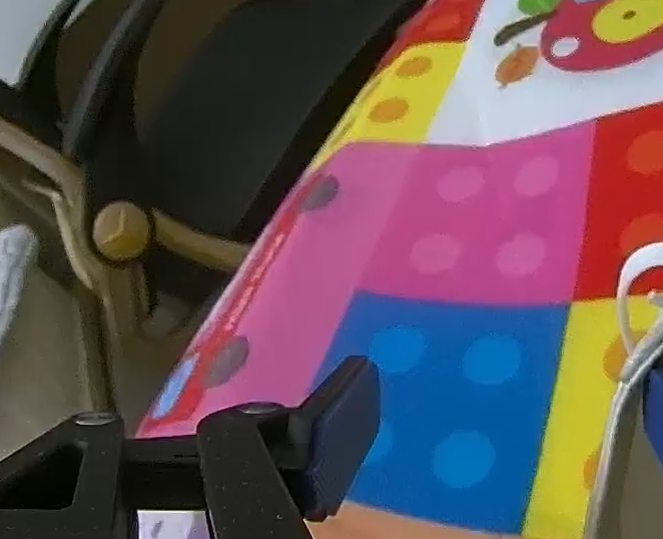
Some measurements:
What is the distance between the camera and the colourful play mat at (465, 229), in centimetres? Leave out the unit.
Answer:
32.3
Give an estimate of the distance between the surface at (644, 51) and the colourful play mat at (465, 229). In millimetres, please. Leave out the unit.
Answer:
122
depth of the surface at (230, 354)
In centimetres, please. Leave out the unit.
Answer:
33.6
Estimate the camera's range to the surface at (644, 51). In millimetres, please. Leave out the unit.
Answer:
316
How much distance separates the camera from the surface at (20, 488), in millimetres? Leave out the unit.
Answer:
85
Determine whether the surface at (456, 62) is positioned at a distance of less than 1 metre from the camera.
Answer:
yes
